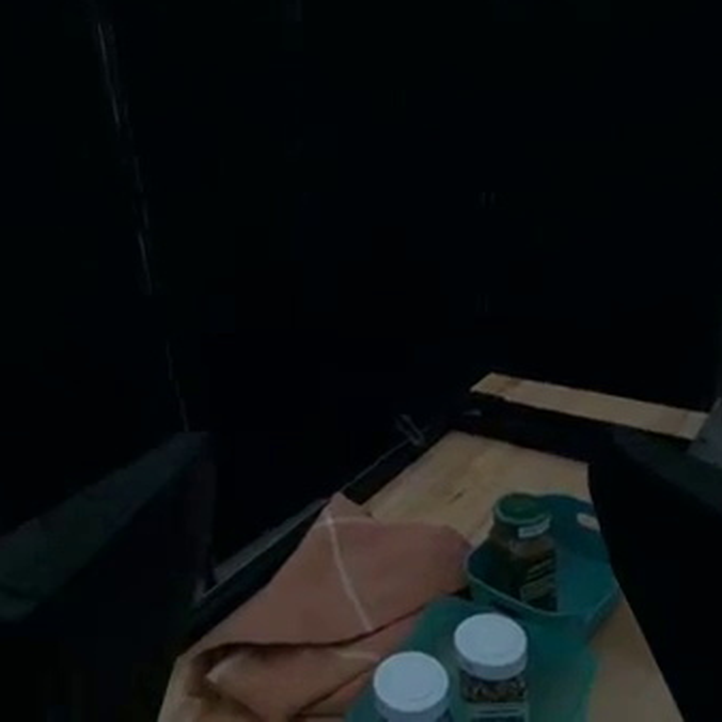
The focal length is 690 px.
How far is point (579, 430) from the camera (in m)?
0.87
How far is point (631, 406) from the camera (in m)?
0.91
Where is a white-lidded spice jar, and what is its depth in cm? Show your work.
Position in the image: (492, 637)
Endpoints: (461, 668), (527, 666)
Apparent size = √((527 - 461)² + (668 - 666)²) = 66 px
Actual size ≈ 4.0 cm
Distance from the camera = focal length × actual size / apparent size = 690 × 4.0 / 66 = 41.8 cm
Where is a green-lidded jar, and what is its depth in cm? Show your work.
Position in the image: (520, 537)
Endpoints: (496, 553), (554, 553)
Apparent size = 554 - 496 = 58 px
Actual size ≈ 4.6 cm
Distance from the camera = focal length × actual size / apparent size = 690 × 4.6 / 58 = 54.7 cm
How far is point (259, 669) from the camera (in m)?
0.54
